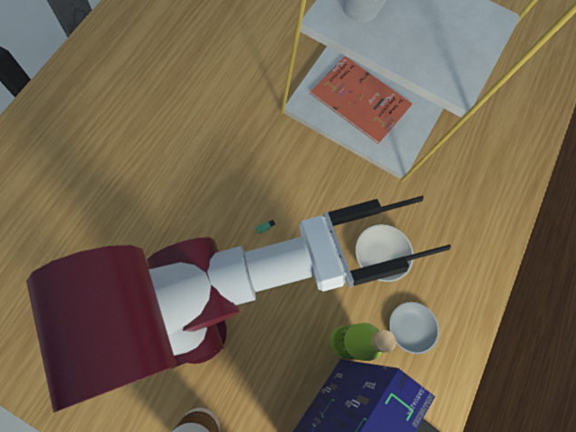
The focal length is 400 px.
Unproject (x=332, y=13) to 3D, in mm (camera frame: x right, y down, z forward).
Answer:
(75, -347, 697)

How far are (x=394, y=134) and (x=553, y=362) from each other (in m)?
0.597

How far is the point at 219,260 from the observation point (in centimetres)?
46.0

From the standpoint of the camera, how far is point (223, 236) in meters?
0.837

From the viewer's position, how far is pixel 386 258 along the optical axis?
86.0cm

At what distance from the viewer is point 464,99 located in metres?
0.671

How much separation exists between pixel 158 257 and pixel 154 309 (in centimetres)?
16.6

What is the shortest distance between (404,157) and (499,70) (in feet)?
1.228

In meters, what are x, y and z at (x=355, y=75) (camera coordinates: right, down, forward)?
(0.157, -0.333, 0.966)

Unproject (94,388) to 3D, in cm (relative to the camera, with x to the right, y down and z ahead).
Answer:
(-12.2, 10.9, 24.4)

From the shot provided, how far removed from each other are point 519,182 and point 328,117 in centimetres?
45.7

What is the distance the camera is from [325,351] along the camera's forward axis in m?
0.792

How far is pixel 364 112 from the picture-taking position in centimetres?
93.6

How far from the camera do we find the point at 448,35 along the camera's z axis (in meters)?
0.708

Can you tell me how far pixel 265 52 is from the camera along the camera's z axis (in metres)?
0.990

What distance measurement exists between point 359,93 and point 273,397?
684 millimetres

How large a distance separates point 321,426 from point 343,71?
75.1cm

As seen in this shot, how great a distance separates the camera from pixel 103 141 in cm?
87.0
